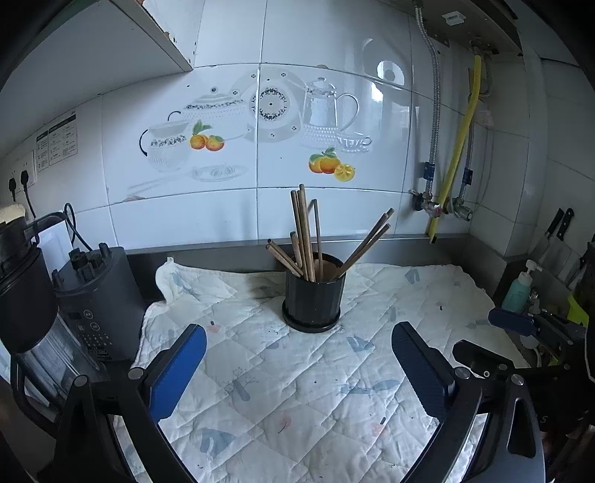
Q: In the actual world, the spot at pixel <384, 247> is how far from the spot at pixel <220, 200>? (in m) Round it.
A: 0.37 metres.
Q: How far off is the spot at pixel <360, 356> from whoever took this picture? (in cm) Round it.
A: 35 centimetres.
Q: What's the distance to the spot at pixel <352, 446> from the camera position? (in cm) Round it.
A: 21 centimetres.
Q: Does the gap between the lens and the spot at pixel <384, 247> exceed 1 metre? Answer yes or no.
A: No.
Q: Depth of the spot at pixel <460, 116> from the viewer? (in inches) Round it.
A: 16 inches.
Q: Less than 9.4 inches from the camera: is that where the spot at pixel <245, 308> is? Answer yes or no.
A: No.
